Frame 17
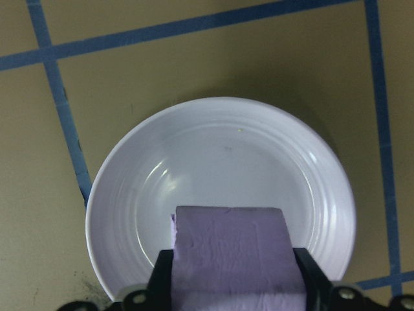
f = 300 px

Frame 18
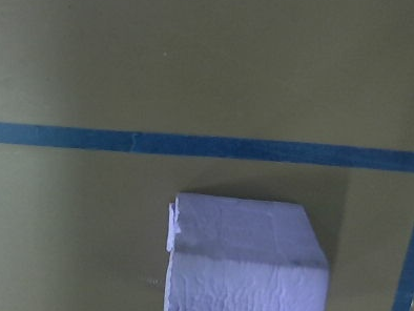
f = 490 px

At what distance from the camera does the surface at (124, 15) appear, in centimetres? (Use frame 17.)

Its depth is about 21.6 cm.

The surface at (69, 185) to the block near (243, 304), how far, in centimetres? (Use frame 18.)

10.1 cm

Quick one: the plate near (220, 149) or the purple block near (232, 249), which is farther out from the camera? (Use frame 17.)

I'd go with the plate.

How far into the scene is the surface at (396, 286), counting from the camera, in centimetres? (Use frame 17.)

26.5 cm or so.

